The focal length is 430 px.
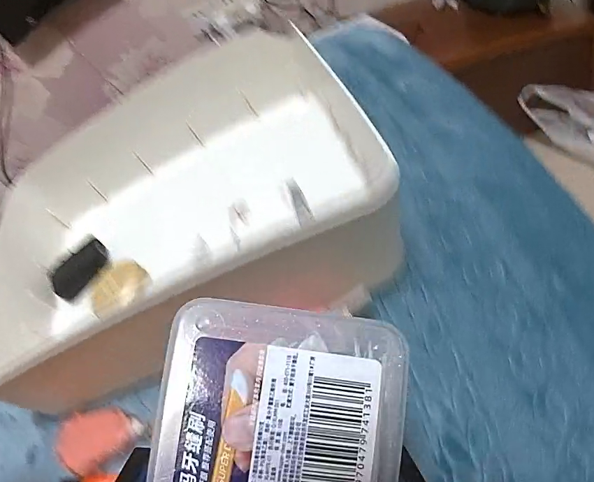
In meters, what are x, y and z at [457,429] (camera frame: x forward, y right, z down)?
(0.187, 0.081, 0.089)

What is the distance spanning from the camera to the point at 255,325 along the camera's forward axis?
0.320 feet

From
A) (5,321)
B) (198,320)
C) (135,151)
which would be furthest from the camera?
(135,151)

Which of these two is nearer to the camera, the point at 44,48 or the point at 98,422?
the point at 98,422

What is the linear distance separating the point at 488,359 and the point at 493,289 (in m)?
0.04

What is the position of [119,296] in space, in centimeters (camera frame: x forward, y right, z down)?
(31.0, -13.5, 3.9)

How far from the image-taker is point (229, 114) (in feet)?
1.30

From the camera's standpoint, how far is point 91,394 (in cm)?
26.2

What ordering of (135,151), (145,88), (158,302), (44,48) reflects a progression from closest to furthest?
(158,302) < (145,88) < (135,151) < (44,48)

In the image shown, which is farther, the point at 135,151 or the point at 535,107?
the point at 535,107

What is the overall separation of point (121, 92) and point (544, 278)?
1.22m

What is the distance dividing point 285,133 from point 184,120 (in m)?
0.10

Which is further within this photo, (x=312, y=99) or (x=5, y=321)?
(x=312, y=99)

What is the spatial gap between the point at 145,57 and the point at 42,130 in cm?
38.3

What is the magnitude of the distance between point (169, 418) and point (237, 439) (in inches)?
0.65

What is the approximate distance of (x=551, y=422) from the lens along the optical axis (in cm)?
17.0

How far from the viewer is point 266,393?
0.294 ft

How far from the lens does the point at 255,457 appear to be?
8.3 centimetres

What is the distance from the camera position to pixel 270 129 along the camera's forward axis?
388 mm

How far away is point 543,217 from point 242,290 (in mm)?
188

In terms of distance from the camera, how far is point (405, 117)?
13.21 inches

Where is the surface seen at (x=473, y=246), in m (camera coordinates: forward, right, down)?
(0.245, 0.106, 0.000)

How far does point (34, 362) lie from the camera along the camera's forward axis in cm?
21.1
